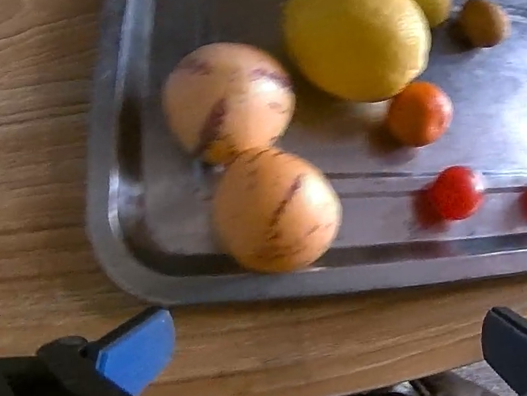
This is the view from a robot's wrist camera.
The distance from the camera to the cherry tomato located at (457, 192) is 21.1 cm.
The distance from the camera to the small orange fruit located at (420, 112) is 21.2 cm.
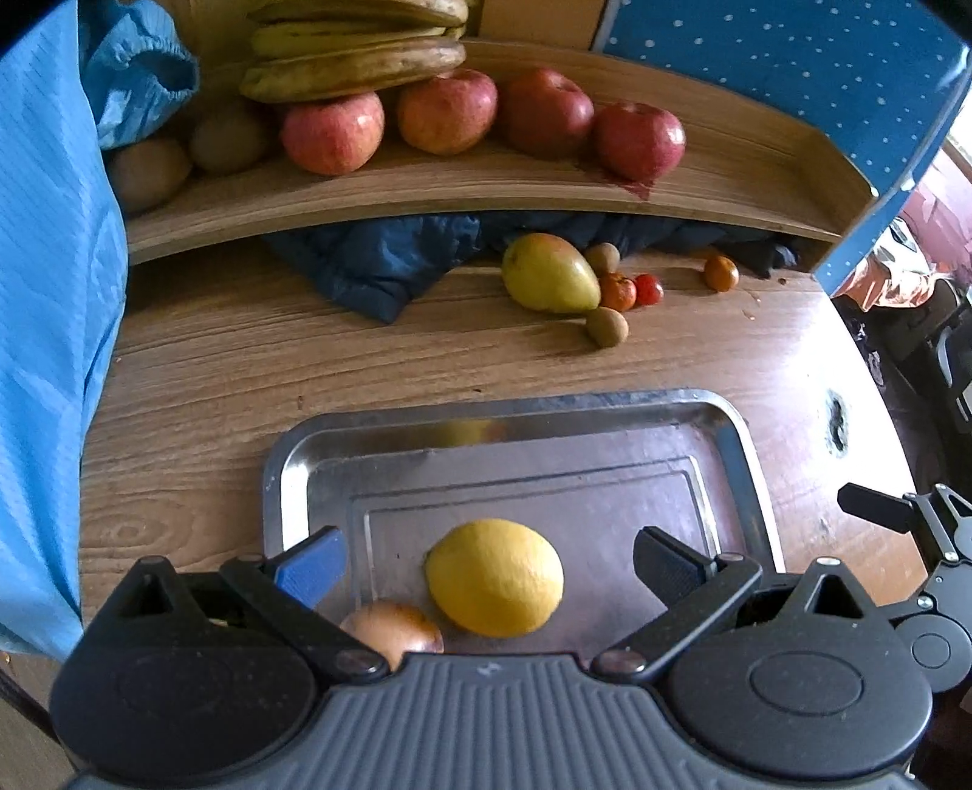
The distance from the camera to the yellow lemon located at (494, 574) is 18.2 cm.
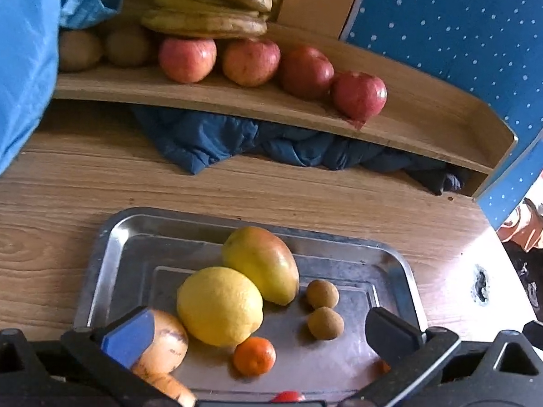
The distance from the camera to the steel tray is 28.3 cm.
